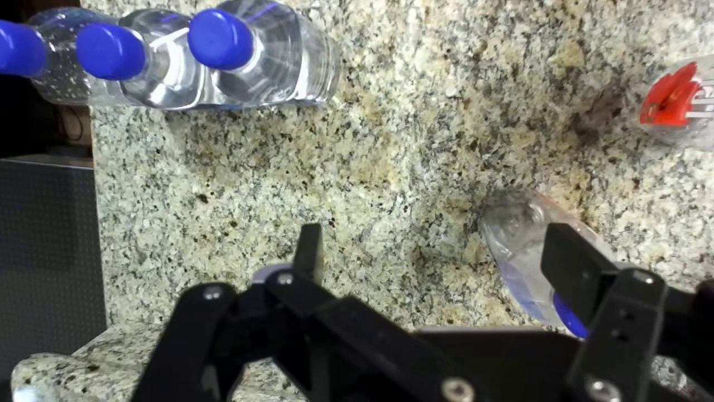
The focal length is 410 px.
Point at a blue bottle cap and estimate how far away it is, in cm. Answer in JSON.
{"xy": [23, 49], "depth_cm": 24.0}
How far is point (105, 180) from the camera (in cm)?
44.7
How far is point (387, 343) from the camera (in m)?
0.08
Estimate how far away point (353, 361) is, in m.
0.08
